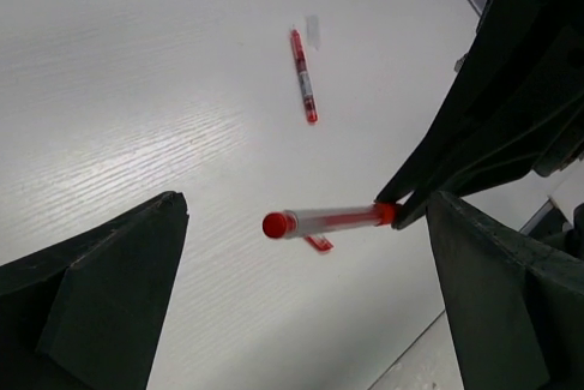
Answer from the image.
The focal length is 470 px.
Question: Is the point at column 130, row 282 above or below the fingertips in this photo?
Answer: In the photo, the point at column 130, row 282 is below the fingertips.

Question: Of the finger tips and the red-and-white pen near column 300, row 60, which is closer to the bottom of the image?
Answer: The finger tips are nearer the bottom of the image than the red-and-white pen near column 300, row 60.

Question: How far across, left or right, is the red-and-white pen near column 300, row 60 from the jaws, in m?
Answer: Close to 0.019 meters left.

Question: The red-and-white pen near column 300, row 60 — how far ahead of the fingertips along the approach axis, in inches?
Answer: 12.8 inches along the approach axis.

